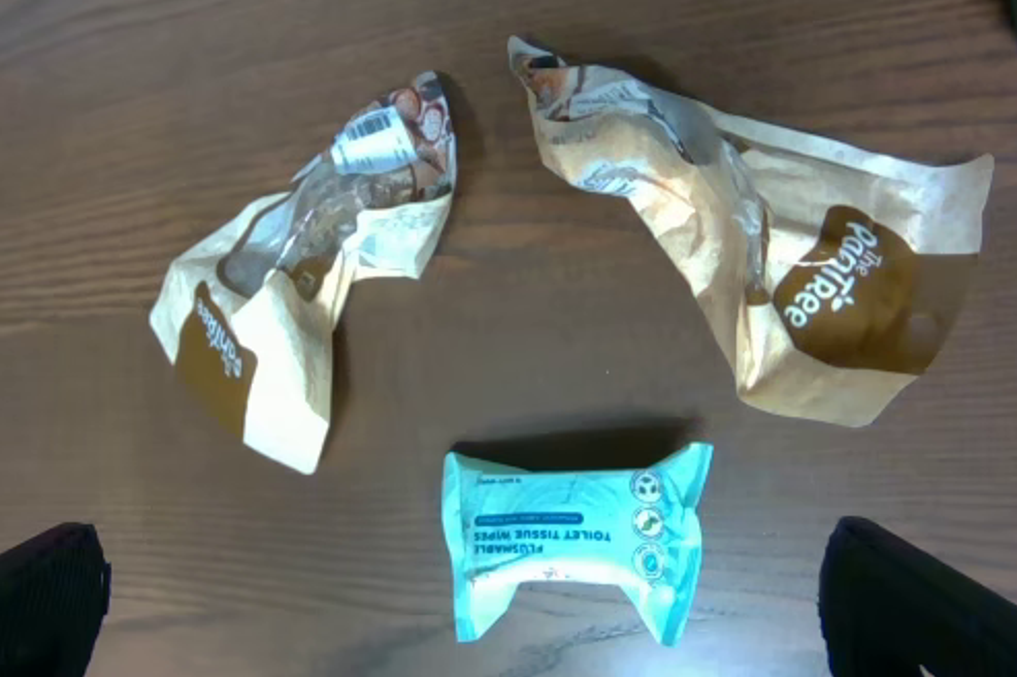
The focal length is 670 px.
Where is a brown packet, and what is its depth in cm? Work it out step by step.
Location: (254, 294)
Edges: (217, 414), (392, 91)
Size in the image = sqrt((392 - 217)**2 + (414 - 91)**2) = 367 px
True size ~ 19.8 cm
Depth = focal length * true size / size in the image = 670 * 19.8 / 367 = 36.1 cm
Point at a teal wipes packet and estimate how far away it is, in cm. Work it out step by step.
Location: (593, 525)
Edges: (448, 544), (700, 544)
Size in the image = 700 - 448 = 252 px
True size ~ 11.2 cm
Depth = focal length * true size / size in the image = 670 * 11.2 / 252 = 29.8 cm
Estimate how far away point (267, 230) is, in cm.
38.3
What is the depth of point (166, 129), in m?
0.43
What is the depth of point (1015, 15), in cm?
28.7
